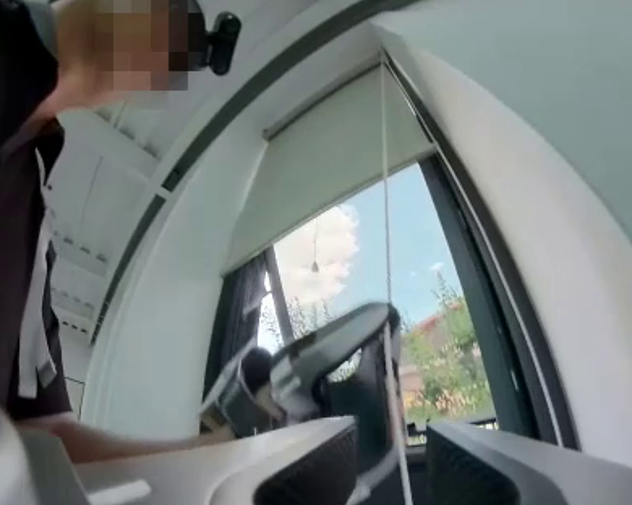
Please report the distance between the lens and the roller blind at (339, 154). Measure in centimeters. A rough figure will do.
Approximately 73 centimetres.
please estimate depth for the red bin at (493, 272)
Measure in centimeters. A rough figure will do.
I can't see the red bin here.
